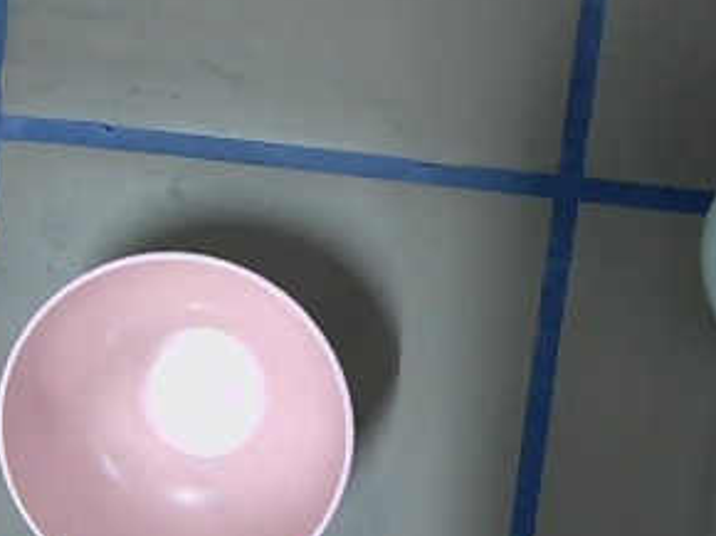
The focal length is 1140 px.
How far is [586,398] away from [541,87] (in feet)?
0.418

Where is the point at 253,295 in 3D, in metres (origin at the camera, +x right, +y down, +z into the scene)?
(-0.041, 0.010, 0.443)

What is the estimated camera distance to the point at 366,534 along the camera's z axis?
1.597 feet

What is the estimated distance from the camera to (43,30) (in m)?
0.460

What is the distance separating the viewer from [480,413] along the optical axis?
0.475 metres

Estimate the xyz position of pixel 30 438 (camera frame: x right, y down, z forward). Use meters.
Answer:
(-0.126, 0.065, 0.445)

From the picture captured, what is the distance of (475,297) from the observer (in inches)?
18.40

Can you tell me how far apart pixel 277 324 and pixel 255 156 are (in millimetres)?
69

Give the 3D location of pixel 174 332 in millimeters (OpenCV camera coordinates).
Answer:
(-75, 26, 469)

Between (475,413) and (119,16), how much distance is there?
0.218 metres

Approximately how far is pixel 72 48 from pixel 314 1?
10.2 centimetres

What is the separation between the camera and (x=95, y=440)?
0.469 m

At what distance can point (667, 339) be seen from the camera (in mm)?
465

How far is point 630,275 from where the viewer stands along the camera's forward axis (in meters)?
0.462

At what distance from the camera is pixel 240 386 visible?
0.472m

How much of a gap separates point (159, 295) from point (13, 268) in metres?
0.071

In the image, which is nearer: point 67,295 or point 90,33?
point 67,295

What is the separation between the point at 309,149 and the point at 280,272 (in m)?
0.052

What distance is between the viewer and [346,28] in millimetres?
453

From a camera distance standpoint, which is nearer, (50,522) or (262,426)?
(50,522)
